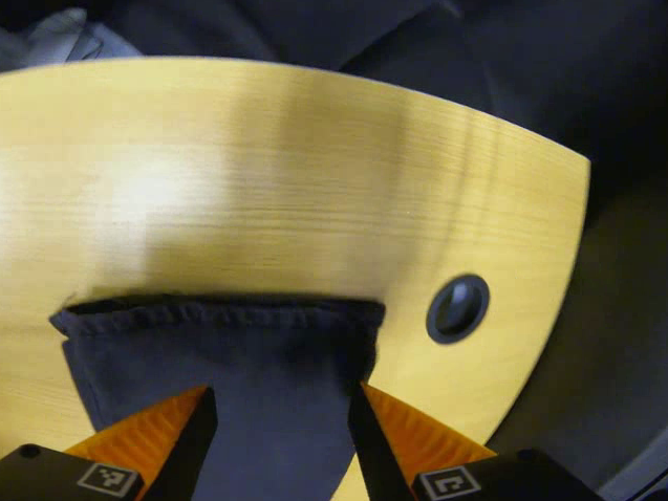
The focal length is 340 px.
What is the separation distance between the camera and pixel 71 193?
0.121m

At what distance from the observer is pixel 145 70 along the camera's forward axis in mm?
118

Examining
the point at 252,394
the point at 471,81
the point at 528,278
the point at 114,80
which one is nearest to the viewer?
the point at 114,80

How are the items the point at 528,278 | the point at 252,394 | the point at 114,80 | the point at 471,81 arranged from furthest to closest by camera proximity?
the point at 471,81, the point at 528,278, the point at 252,394, the point at 114,80

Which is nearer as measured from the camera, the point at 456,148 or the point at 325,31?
the point at 456,148

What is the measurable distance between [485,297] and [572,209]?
126 millimetres

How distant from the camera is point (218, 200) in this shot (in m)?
0.147

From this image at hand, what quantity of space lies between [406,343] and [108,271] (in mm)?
183

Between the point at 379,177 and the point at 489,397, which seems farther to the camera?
the point at 489,397

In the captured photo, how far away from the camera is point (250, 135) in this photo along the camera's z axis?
14.4 cm

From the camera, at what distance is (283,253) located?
0.540 feet

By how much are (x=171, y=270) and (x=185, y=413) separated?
78 millimetres

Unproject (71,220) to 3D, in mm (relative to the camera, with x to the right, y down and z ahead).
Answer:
(-124, -18, 124)

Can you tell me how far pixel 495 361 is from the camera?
0.833 feet

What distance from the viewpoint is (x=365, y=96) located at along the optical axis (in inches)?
6.11

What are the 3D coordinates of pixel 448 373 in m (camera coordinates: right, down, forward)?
(0.092, 0.107, 0.236)

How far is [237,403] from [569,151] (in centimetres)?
32.6

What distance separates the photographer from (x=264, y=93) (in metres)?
0.140

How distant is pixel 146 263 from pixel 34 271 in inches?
2.65

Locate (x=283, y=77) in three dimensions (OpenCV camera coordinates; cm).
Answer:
(-2.2, -9.5, 14.0)

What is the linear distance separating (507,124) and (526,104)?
0.267m

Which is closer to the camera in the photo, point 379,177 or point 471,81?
point 379,177

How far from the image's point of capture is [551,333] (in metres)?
0.274
